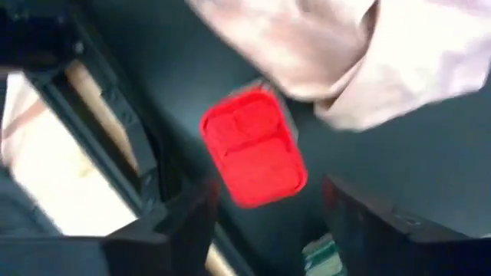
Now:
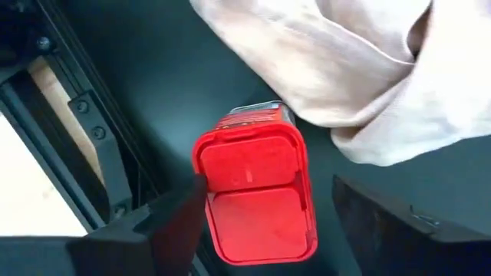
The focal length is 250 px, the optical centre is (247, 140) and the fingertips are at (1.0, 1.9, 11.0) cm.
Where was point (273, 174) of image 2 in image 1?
[261, 128]
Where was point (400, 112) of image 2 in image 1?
[365, 82]
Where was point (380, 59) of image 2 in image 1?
[343, 41]
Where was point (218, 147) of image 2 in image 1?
[219, 118]
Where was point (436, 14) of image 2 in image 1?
[382, 6]
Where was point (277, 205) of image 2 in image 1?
[268, 153]
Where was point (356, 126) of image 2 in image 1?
[332, 97]
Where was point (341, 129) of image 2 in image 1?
[320, 101]
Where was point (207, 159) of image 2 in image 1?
[212, 128]
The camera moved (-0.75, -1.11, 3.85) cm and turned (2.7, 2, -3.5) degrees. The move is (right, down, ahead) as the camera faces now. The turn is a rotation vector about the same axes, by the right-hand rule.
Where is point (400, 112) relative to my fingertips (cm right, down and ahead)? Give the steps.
Same point in image 1: (365, 82)
Lens distortion: small
With the camera's turn undone = (365, 82) rotated by (-2.7, -2, 3.5) degrees = (356, 102)
Shift in x = 356 - 400 = -44 px
Pixels from centre = 356 - 247 = 109 px
Depth = (focal length * move right - pixels from centre * move ahead) / shift = (250 * (-0.75) - 109 * 3.85) / (-44) = (-187.5 - 419.65) / (-44) = -607.15 / (-44) = 13.8 cm
Right of the camera: about 8.6 cm
Down from the camera: about -1.6 cm
Offset = (right, down, depth) - fingertips = (8.6, -1.6, 13.8) - (1.0, 1.9, 11.0) = (7.6, -3.5, 2.8) cm
Between the fingers? no
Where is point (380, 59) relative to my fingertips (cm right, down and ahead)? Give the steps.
Same point in image 1: (343, 41)
Lens distortion: small
With the camera's turn undone = (343, 41) rotated by (-2.7, -2, 3.5) degrees = (337, 61)
Shift in x = 337 - 380 = -43 px
Pixels from centre = 337 - 247 = 90 px
Depth = (focal length * move right - pixels from centre * move ahead) / shift = (250 * (-0.75) - 90 * 3.85) / (-43) = (-187.5 - 346.5) / (-43) = -534 / (-43) = 12.4 cm
Right of the camera = (x - centre x) * depth / focal length = (380 - 247) * 12.4 / 250 = 6.6 cm
Down from the camera = (y - centre y) * depth / focal length = (59 - 140) * 12.4 / 250 = -4.0 cm
Offset = (right, down, depth) - fingertips = (6.6, -4.0, 12.4) - (1.0, 1.9, 11.0) = (5.6, -5.9, 1.4) cm
Between the fingers? no
